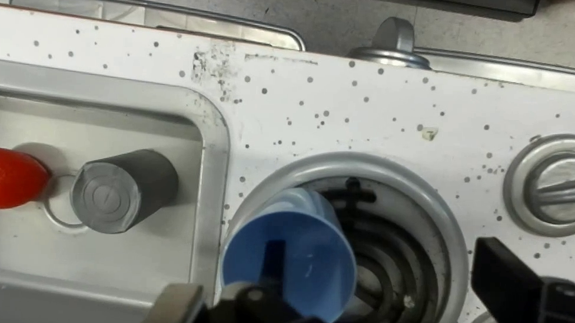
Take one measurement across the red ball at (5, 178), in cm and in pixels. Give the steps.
Real size ≈ 3.9 cm
Edge pixels: (0, 209), (10, 149)
Size in the image = √((10 - 0)² + (209 - 149)²) = 61 px
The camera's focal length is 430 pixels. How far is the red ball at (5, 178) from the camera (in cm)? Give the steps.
Depth = focal length × real size / size in the image = 430 × 3.9 / 61 = 27.5 cm
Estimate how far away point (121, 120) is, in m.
0.293
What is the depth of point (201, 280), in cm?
24.1
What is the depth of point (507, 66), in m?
0.328
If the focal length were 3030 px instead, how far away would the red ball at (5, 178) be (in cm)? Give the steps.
Depth = focal length × real size / size in the image = 3030 × 3.9 / 61 = 193.7 cm
